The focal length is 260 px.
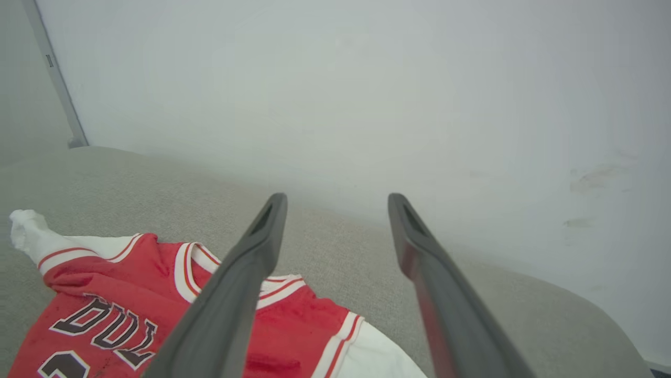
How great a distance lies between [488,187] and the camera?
50.3 cm

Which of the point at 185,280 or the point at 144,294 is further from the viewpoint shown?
the point at 185,280

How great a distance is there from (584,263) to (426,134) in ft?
1.394

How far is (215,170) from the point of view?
73.6cm

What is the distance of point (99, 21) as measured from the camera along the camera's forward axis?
64.4 centimetres

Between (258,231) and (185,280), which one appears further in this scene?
(185,280)

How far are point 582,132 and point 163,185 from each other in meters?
0.739

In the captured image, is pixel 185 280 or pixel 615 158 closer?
pixel 185 280

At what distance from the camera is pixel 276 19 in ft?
1.636

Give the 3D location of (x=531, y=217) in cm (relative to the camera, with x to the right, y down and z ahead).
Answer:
(39.3, 6.2, 50.0)

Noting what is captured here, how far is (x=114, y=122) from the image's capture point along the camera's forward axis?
807 mm

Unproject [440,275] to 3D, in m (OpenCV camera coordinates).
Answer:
(0.030, 0.025, 0.072)

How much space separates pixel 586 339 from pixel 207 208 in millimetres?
552

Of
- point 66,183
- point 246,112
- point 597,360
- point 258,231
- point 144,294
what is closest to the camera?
point 258,231

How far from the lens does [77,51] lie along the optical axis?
72.3cm

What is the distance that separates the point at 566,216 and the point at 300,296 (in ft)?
1.726

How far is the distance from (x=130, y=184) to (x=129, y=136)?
0.487m

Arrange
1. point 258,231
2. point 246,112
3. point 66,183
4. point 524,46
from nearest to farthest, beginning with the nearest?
point 258,231 < point 524,46 < point 66,183 < point 246,112

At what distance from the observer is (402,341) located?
0.862 feet

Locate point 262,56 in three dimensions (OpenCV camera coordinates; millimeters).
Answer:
(-153, -274, 540)

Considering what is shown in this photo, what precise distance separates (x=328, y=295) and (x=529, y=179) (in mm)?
435

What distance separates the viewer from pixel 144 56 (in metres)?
0.645

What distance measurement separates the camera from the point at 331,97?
0.529 metres
